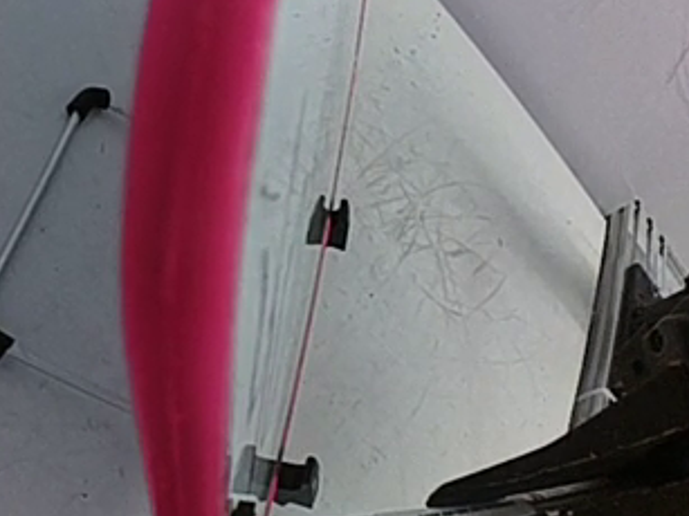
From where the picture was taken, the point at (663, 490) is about 8 inches away.
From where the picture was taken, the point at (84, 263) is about 13 inches away.
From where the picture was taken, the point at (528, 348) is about 23 inches away.
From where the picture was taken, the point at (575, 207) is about 30 inches away.
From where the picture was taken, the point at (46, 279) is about 12 inches away.
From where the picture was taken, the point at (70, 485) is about 11 inches away.
